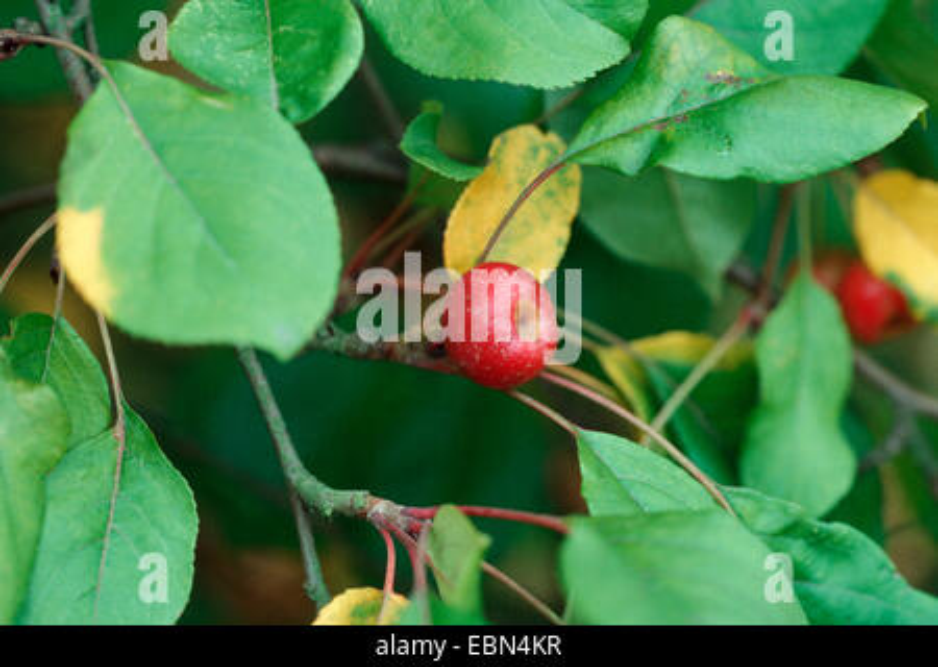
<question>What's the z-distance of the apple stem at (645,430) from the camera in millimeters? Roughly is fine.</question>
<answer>The camera is 271 mm from the apple stem at (645,430).</answer>
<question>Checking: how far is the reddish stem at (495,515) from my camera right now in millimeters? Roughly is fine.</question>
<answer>Close to 235 mm.</answer>
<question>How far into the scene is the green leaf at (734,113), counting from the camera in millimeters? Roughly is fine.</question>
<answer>248 mm from the camera.</answer>
